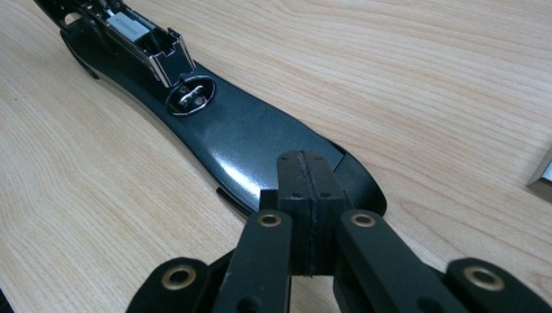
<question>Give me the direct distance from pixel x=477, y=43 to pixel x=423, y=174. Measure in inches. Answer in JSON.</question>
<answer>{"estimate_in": 3.9}</answer>
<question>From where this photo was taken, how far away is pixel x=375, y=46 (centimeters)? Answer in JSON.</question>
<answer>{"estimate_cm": 17.5}</answer>
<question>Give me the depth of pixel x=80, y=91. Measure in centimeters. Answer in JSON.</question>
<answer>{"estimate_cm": 18.6}</answer>
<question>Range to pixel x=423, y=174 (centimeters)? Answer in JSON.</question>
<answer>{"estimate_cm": 12.7}</answer>
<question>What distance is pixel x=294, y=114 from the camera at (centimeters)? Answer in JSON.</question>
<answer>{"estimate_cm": 15.5}</answer>
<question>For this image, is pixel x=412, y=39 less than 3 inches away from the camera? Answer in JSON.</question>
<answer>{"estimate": false}</answer>
